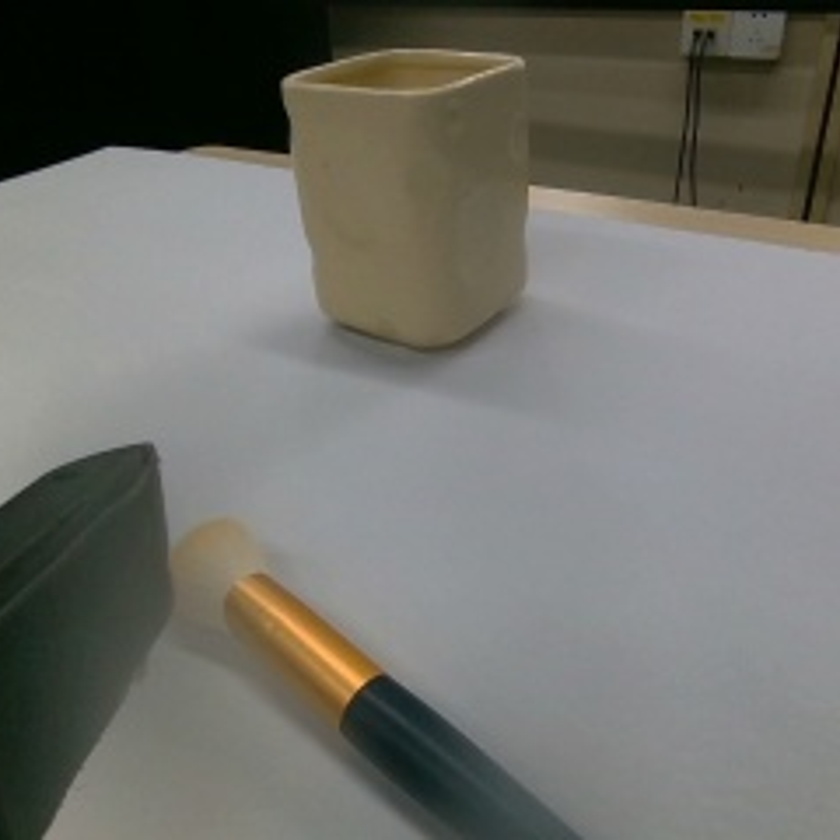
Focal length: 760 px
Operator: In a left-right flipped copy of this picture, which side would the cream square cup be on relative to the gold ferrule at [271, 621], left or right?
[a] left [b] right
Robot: a
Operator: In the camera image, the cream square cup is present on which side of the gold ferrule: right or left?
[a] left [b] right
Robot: b
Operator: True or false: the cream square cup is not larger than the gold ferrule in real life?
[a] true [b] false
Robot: b
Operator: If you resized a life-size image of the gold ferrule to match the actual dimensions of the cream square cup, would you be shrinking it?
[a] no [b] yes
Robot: a
